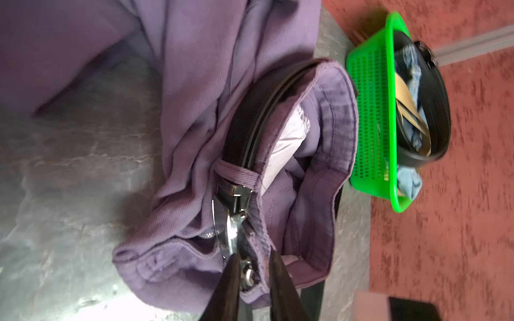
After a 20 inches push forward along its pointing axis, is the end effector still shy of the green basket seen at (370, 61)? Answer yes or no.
no

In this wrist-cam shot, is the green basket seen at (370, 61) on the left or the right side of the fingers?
For the green basket seen at (370, 61), it's right.

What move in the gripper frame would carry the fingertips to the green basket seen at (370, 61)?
Move 9.4 inches to the right, 3.5 inches up and 14.0 inches forward.

